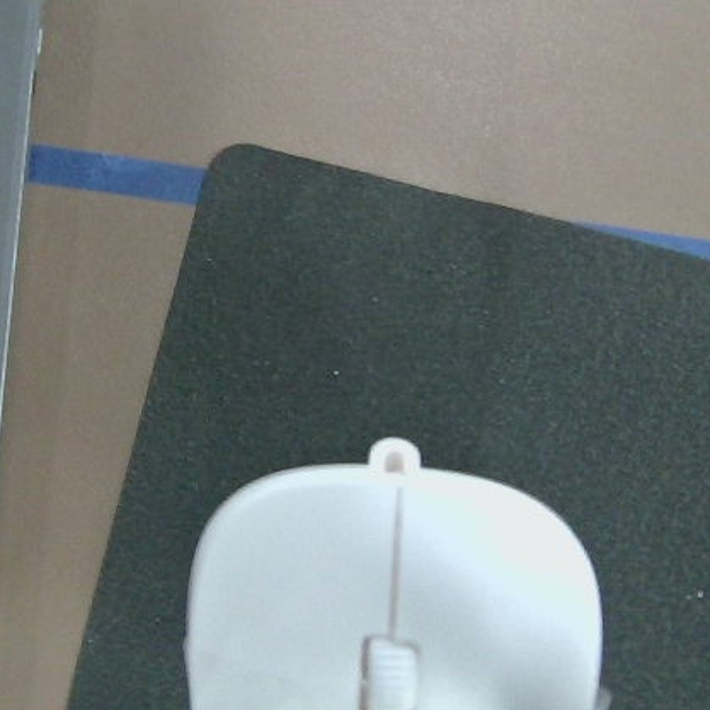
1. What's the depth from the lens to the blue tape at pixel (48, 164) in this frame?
20.2 cm
